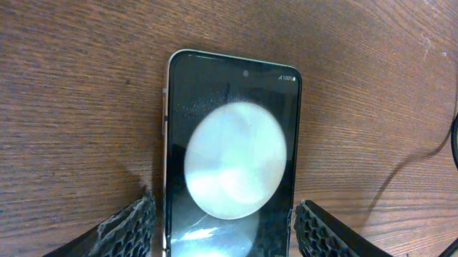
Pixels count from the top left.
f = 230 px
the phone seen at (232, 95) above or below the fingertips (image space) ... Above.
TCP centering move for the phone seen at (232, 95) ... Right: 2 millimeters; up: 45 millimeters.
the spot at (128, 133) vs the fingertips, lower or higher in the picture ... Higher.
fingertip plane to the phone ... 14 millimeters.
